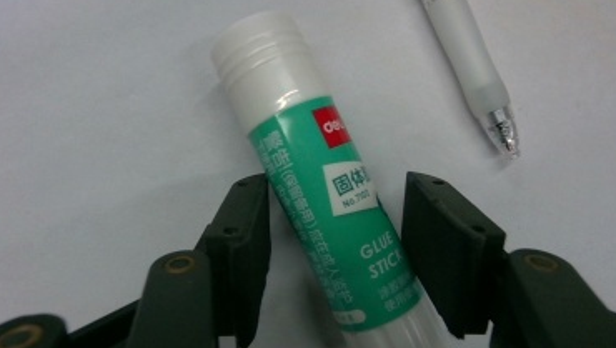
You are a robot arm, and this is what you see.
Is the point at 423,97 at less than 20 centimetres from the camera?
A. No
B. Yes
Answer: B. Yes
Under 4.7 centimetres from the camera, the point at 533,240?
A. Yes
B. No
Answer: B. No
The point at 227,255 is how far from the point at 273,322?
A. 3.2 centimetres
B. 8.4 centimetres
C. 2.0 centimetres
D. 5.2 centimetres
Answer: D. 5.2 centimetres
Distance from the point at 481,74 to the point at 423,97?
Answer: 1.8 centimetres
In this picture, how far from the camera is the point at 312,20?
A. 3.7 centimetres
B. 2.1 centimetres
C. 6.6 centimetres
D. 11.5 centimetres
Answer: D. 11.5 centimetres
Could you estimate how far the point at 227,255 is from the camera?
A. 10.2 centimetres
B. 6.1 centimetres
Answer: B. 6.1 centimetres
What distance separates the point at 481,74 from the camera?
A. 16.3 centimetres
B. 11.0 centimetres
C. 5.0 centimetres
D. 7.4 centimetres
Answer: B. 11.0 centimetres
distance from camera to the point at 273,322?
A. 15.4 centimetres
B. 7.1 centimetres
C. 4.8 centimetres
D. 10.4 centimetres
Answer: D. 10.4 centimetres
